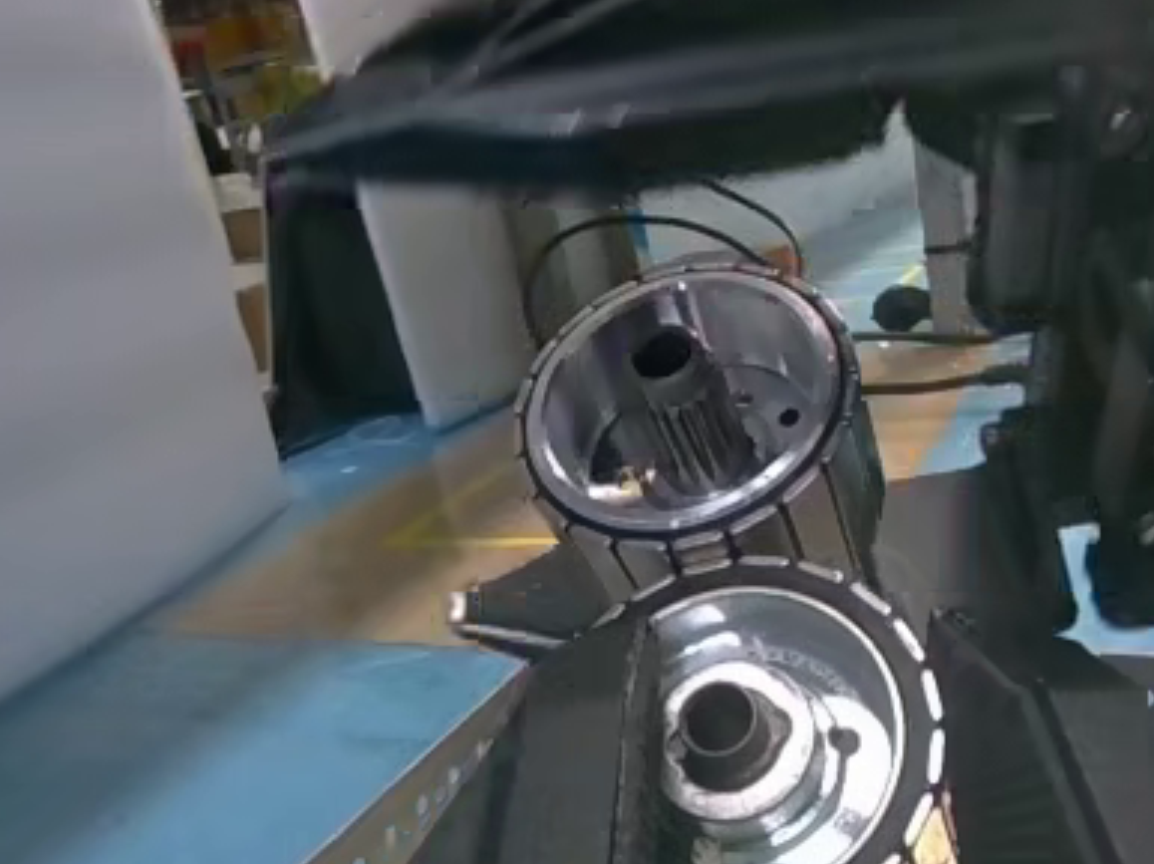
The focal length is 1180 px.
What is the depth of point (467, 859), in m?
0.069
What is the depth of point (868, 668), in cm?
9.7
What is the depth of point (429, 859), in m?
0.069
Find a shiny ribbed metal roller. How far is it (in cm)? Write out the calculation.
Position in the image: (692, 423)
Endpoints: (518, 446), (866, 411)
Apparent span = sqrt((866 - 518)**2 + (446 - 411)**2) = 350 px
Real span ~ 3.3 cm
Distance = focal length * real span / apparent span = 1180 * 3.3 / 350 = 11.1 cm
